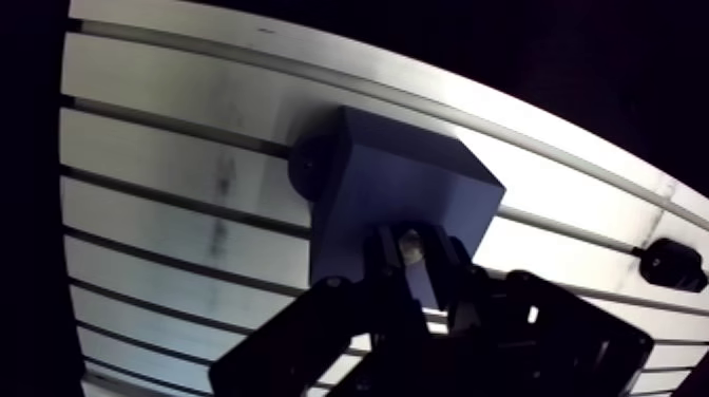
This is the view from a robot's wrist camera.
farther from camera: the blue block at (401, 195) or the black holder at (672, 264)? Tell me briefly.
The black holder, by depth.
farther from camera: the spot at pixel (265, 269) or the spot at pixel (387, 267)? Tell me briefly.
The spot at pixel (265, 269), by depth.
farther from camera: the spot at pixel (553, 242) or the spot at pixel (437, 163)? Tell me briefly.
The spot at pixel (553, 242), by depth.
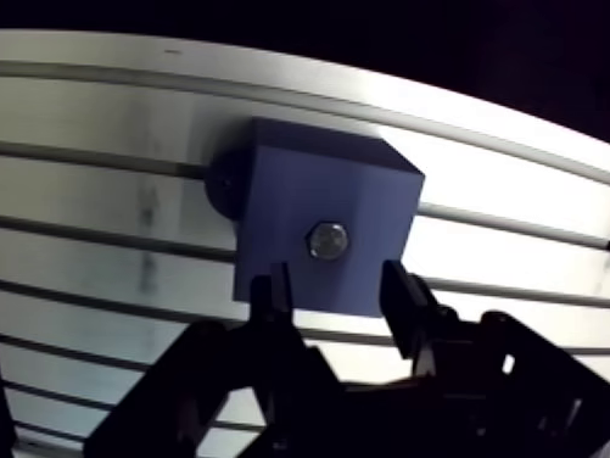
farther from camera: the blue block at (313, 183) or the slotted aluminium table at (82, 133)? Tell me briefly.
The slotted aluminium table, by depth.
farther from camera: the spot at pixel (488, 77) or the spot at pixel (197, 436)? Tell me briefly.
The spot at pixel (488, 77), by depth.
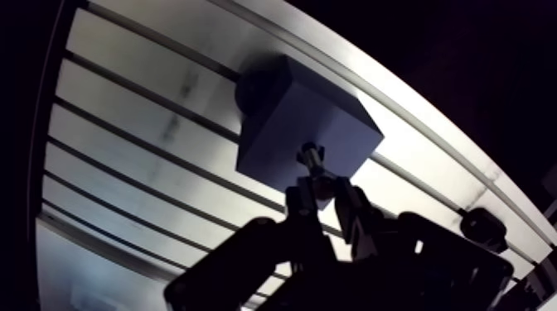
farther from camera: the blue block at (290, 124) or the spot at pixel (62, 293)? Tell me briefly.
The spot at pixel (62, 293), by depth.
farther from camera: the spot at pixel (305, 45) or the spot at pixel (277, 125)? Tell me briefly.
The spot at pixel (305, 45), by depth.
